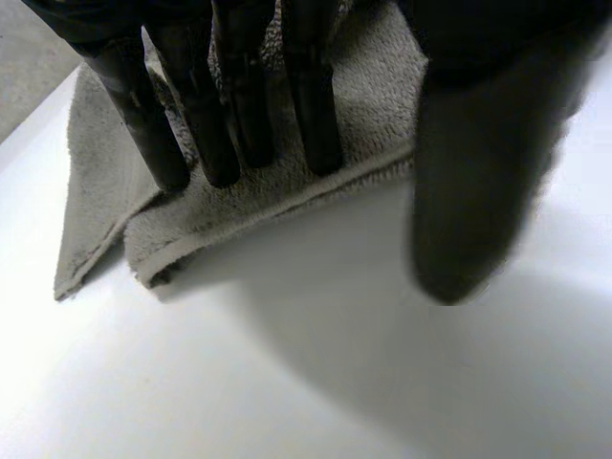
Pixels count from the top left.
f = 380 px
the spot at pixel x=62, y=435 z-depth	17.5 cm
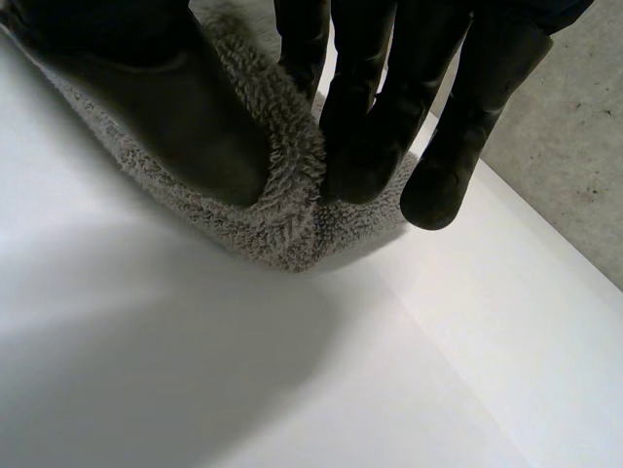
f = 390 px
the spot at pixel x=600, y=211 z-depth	58.0 cm
